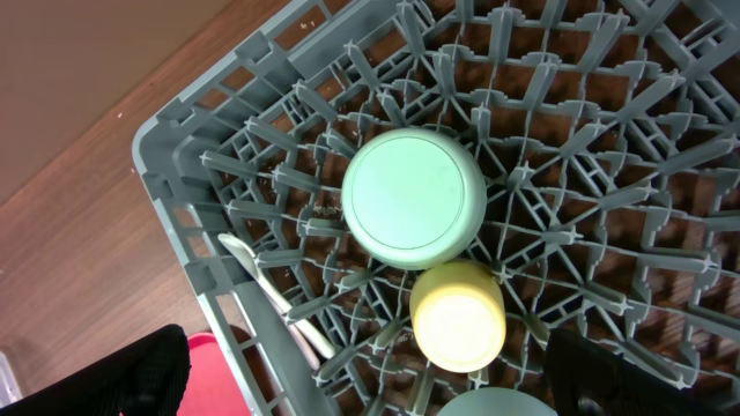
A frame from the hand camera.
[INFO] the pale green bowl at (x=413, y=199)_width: 0.108 m.
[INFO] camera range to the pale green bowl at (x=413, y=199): 0.270 m.
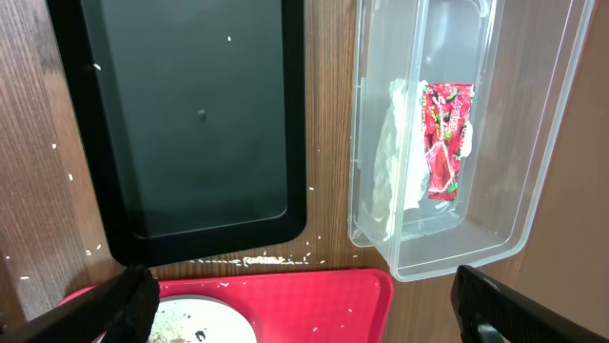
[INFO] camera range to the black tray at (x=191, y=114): 0.294 m.
